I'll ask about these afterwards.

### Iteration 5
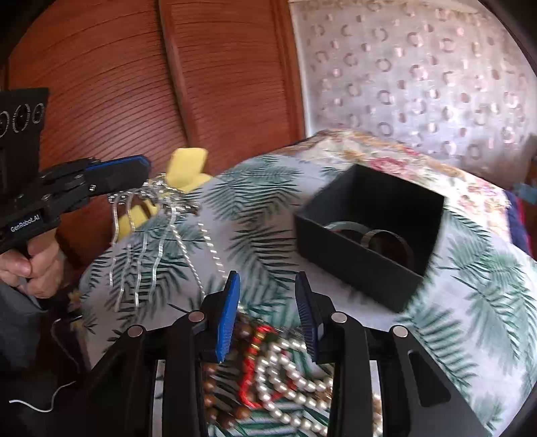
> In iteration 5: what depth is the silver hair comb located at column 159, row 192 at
approx. 0.128 meters

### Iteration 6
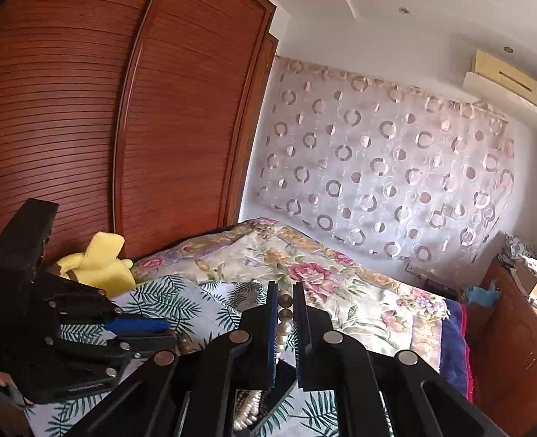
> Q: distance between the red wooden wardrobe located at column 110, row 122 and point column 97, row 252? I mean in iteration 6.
approx. 0.493 meters
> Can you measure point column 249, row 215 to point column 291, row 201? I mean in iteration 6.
approx. 0.512 meters
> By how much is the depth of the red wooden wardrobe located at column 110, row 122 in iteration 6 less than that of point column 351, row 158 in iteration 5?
0.285 meters
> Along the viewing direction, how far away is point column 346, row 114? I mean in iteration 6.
approx. 1.875 meters
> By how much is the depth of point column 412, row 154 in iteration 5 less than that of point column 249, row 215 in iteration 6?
1.577 meters
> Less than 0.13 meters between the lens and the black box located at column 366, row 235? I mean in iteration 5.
nope
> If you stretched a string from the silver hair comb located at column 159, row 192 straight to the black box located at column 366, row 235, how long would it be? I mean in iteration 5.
approx. 0.191 meters
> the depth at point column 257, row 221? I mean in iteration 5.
approx. 0.277 meters
